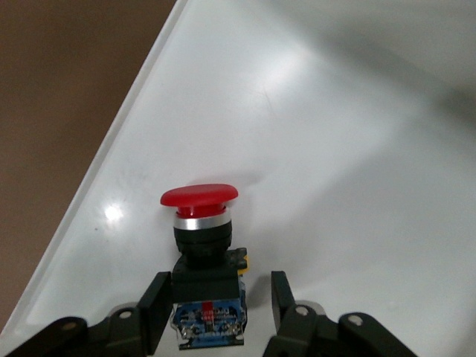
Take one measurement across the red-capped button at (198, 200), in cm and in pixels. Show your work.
True size ≈ 3.4 cm
Opposite edges: (162, 204), (234, 198)
Apparent size = √((234 - 162)² + (204 - 198)²) = 72 px
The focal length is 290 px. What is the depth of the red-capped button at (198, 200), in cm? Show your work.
Distance = focal length × true size / apparent size = 290 × 3.4 / 72 = 13.7 cm
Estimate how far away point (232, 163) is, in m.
0.166
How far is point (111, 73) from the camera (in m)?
0.171
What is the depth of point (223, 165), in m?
0.166
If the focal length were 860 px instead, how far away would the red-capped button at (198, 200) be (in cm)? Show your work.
Distance = focal length × true size / apparent size = 860 × 3.4 / 72 = 40.6 cm
